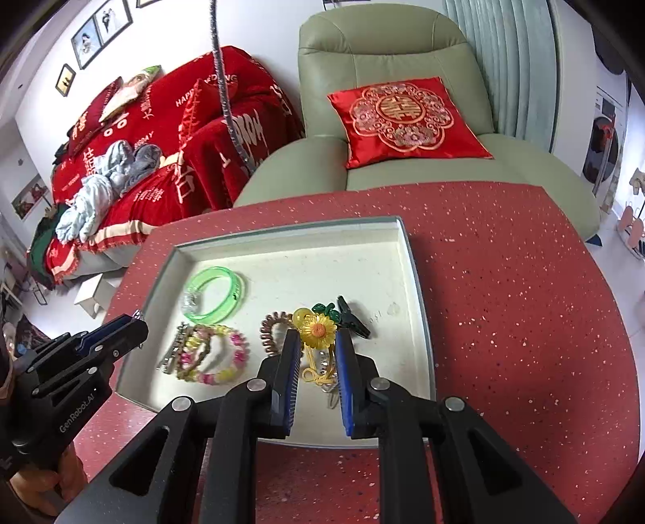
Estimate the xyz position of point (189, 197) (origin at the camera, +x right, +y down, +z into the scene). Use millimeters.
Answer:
(-395, -245, 679)

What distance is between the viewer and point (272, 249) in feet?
0.96

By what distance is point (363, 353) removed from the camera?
0.646 ft

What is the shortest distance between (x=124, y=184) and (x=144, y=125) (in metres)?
0.42

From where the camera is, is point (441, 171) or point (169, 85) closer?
point (441, 171)

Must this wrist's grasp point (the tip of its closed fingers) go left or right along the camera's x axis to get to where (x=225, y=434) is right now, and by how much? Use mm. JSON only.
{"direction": "left", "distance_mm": 25}

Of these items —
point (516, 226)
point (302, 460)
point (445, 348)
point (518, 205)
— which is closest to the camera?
point (302, 460)

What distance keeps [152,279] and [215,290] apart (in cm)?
15.1

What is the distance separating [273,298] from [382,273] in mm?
114

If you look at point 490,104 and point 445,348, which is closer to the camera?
point 445,348

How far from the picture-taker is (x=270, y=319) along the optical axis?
8.52 inches

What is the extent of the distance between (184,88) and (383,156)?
1.19m

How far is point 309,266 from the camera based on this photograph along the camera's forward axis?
0.27 m

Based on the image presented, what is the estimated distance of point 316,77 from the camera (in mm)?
731

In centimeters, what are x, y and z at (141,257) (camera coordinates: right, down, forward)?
(-32.8, -3.4, 38.3)

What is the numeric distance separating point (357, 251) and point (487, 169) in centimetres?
48.9

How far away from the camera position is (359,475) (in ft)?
0.45

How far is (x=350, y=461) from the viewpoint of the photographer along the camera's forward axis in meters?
0.15

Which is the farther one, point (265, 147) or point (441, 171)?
point (265, 147)

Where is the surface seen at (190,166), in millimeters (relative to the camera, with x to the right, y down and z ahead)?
(-377, -330, 631)

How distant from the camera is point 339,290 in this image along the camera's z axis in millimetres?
243

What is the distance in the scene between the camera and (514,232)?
0.24 m

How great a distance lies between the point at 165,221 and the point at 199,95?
19.05 inches

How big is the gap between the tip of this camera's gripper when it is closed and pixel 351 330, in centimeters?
8.7

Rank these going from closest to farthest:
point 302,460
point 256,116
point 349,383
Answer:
point 349,383 → point 302,460 → point 256,116

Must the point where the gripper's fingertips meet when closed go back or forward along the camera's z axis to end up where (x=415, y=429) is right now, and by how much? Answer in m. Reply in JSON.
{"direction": "back", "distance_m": 0.074}

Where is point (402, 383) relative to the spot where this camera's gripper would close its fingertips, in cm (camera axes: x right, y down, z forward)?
(6.7, 4.9, 4.4)
